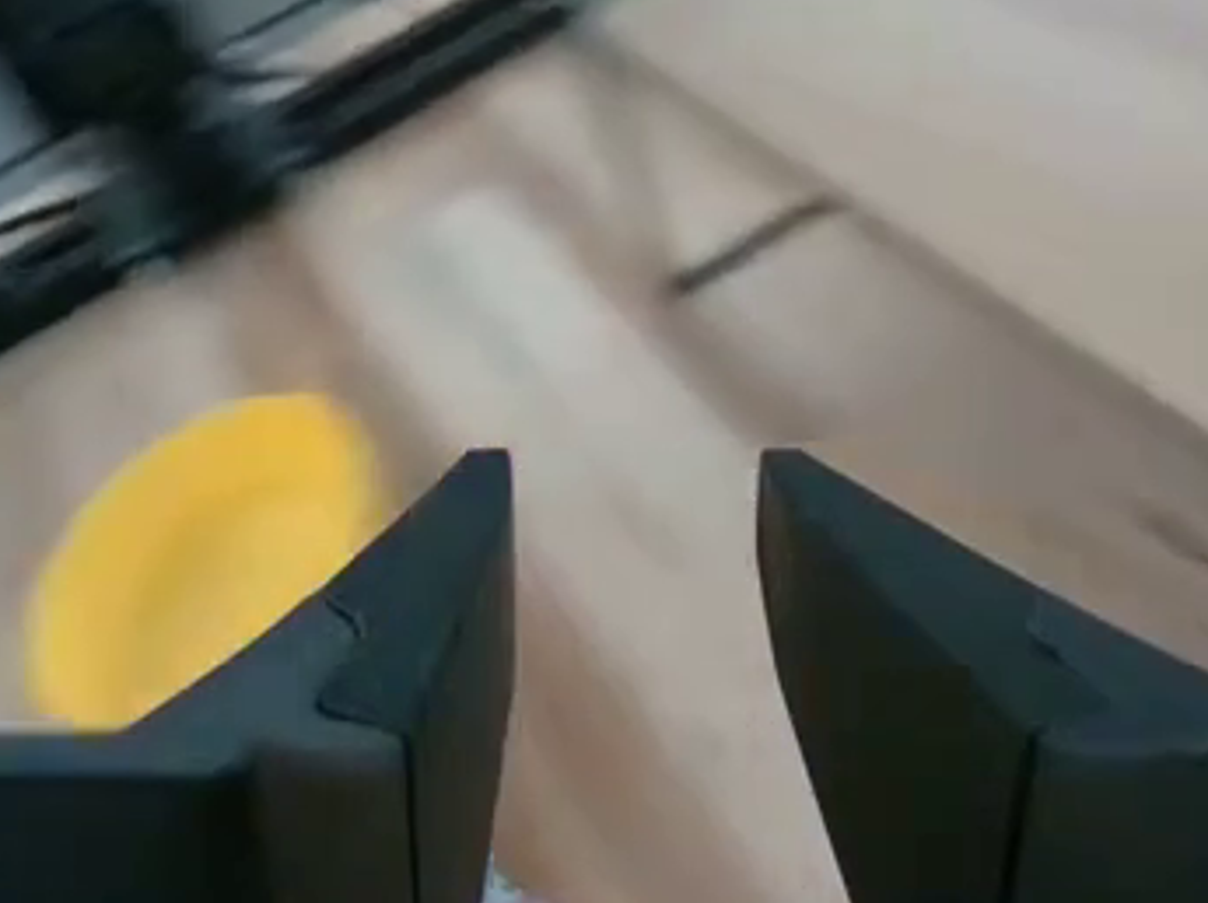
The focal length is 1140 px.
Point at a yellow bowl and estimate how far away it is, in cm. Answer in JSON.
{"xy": [229, 519], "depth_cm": 40.2}
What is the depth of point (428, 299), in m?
0.58
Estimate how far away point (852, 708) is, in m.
0.08
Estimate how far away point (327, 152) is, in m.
0.71
